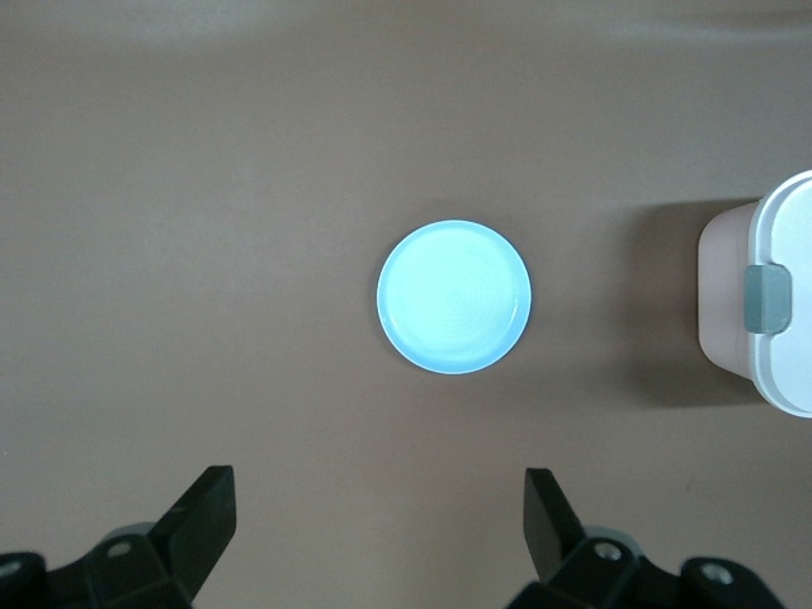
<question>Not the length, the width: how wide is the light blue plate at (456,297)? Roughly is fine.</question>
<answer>19cm</answer>
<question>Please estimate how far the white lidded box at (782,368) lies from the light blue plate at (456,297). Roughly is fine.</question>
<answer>34cm</answer>
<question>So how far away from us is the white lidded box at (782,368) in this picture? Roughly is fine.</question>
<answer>47cm</answer>
